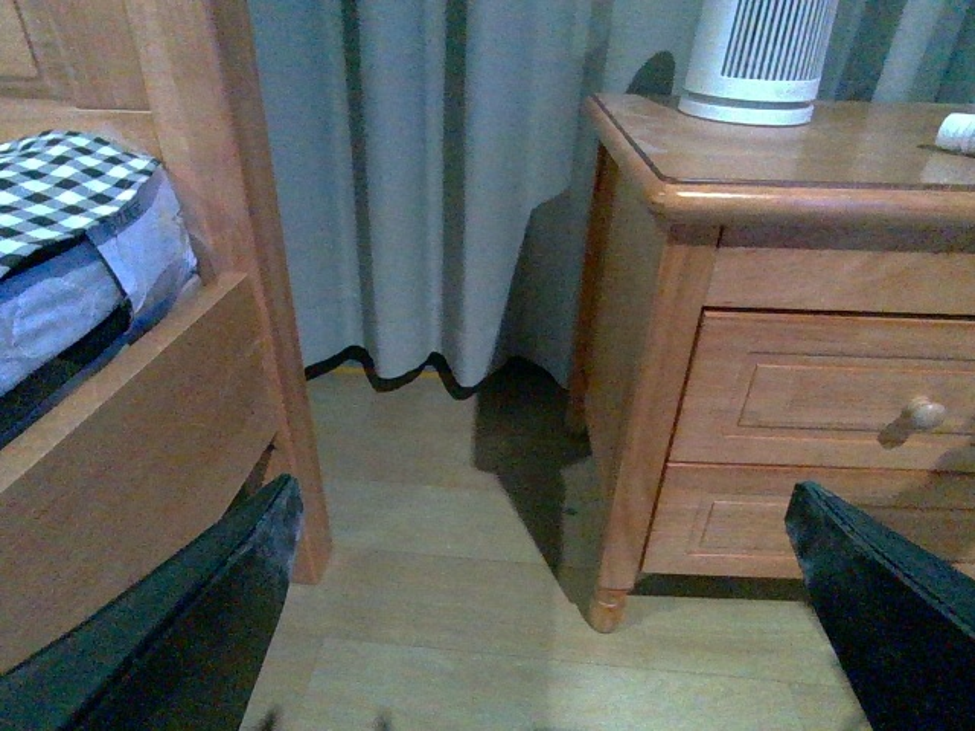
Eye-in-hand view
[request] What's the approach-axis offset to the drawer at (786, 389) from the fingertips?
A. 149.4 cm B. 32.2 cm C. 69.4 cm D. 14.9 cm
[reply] B. 32.2 cm
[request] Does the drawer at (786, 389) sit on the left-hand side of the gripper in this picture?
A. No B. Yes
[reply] A. No
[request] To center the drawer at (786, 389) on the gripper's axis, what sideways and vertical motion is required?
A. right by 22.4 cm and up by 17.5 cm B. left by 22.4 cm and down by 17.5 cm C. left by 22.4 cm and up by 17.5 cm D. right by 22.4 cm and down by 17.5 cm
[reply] D. right by 22.4 cm and down by 17.5 cm
